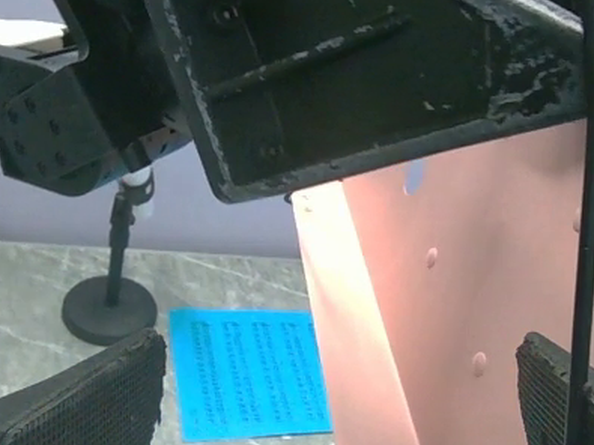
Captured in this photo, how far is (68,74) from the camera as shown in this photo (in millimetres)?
256

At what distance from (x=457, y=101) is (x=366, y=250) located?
22.8cm

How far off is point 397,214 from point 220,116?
0.185 meters

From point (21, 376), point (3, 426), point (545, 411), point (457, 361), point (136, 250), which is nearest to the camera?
point (3, 426)

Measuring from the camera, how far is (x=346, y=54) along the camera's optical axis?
0.126 meters

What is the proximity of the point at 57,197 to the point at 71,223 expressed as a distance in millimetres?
45

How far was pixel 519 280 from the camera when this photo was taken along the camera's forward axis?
0.727 ft

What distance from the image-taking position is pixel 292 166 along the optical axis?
0.478 ft

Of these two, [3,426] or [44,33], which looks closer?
[3,426]

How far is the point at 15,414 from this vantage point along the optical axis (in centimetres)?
9.8

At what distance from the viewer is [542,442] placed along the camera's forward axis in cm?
12.1

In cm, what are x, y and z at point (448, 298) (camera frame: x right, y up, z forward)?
(6.2, -3.1, 25.9)

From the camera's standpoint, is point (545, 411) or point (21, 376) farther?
point (21, 376)

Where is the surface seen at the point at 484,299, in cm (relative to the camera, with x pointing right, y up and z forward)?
(7.0, -2.9, 23.7)

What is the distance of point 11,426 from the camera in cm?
9.3

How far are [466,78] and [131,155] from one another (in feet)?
0.628

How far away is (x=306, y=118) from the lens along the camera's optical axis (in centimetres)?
13.9

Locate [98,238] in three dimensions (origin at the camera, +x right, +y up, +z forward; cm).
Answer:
(-28.7, -2.5, 98.5)

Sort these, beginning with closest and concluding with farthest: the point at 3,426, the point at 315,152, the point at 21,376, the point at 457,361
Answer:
the point at 3,426 → the point at 315,152 → the point at 457,361 → the point at 21,376

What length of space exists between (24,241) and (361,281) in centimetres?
76.8

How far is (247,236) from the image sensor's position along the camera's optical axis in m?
1.044

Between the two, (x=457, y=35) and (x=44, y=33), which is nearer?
(x=457, y=35)

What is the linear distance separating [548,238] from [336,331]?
0.111 meters
